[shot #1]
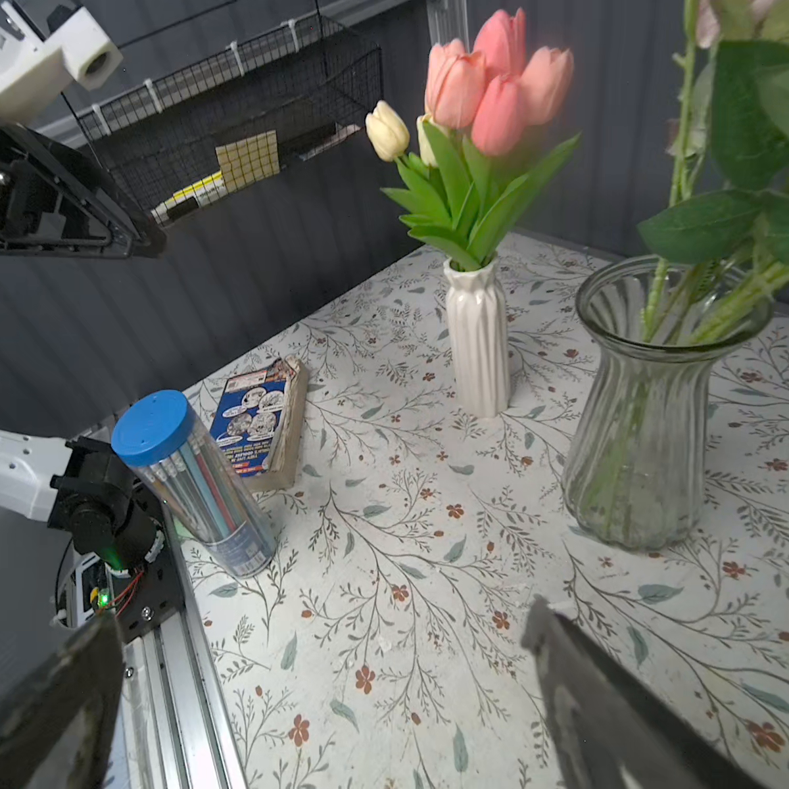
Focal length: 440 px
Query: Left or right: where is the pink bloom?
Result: right
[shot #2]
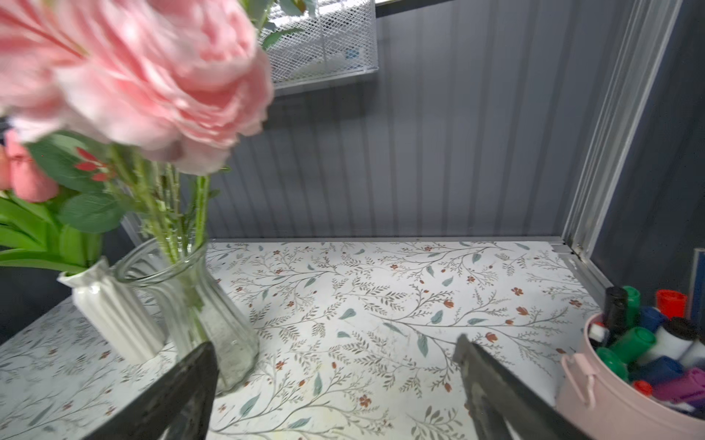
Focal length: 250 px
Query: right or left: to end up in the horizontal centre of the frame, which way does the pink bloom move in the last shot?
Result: right
